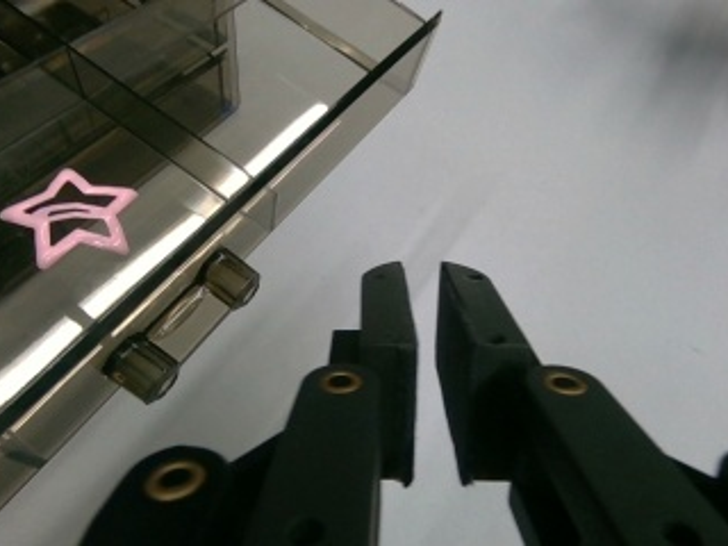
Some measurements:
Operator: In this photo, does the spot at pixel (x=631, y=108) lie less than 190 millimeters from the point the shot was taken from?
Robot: no
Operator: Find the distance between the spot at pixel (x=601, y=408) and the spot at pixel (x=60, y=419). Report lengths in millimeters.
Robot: Roughly 92 millimeters.
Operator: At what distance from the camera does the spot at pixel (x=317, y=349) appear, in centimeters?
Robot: I'd say 19.2 centimeters.
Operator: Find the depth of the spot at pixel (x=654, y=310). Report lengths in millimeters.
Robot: Maybe 229 millimeters.
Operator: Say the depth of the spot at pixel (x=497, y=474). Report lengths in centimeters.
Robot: Around 7.8 centimeters.
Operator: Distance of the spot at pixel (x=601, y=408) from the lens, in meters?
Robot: Estimated at 0.064 meters.
